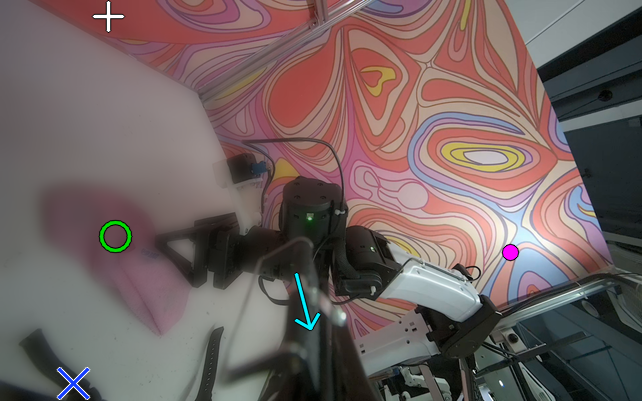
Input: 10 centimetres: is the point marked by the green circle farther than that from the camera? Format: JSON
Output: {"value": true}
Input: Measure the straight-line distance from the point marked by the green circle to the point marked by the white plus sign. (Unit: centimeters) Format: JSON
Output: {"value_cm": 42.2}
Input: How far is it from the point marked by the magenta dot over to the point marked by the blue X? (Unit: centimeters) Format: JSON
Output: {"value_cm": 93.6}
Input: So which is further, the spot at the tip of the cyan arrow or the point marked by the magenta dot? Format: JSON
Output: {"value": "point marked by the magenta dot"}
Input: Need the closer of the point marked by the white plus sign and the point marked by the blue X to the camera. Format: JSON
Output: {"value": "point marked by the blue X"}
